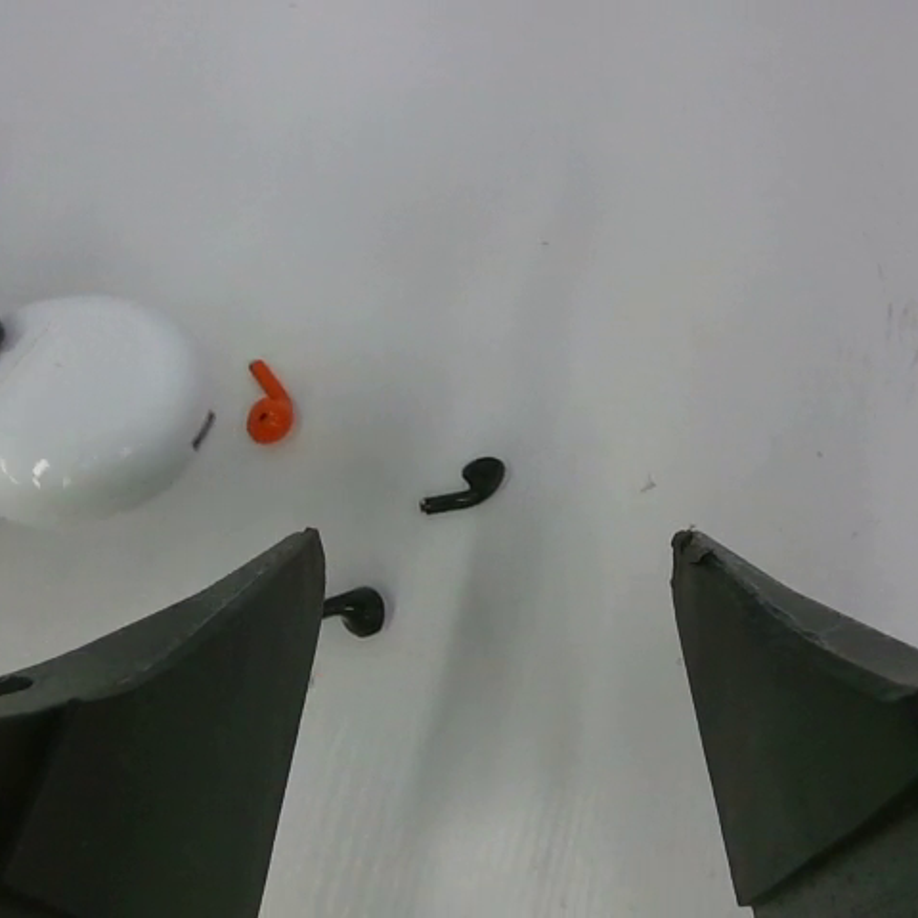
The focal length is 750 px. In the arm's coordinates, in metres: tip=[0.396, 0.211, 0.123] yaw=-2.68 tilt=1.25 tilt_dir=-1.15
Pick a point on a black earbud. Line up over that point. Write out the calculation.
Black earbud: at (482, 473)
Where the gripper would land: (463, 625)
Offset right in the picture ≈ 0.005 m
Offset up in the picture ≈ 0.051 m
Picture right, in the arm's axes = (cos(yaw), sin(yaw)) = (cos(-2.68), sin(-2.68)) = (-0.895, -0.445)
Picture up, in the arm's axes = (-sin(yaw), cos(yaw)) = (0.445, -0.895)
Move = offset right × picture right + offset up × picture up = 0.005 × (-0.895, -0.445) + 0.051 × (0.445, -0.895) = (0.018, -0.048) m
Target = tip + move = (0.396, 0.211) + (0.018, -0.048) = (0.414, 0.163) m
Distance to move = √(0.018² + (-0.048)²) = 0.051 m
Lined up before moving (within 0.02 m)? 0.051 ≥ 0.02, so no
